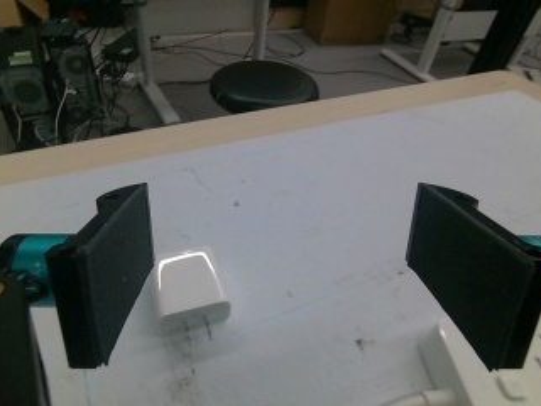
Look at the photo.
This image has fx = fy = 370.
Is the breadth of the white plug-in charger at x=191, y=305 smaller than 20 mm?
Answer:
No
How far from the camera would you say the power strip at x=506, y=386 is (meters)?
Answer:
0.202 m
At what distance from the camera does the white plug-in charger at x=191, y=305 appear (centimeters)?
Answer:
23.2 cm
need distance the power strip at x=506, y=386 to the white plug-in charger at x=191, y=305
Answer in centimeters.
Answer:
18.5 cm
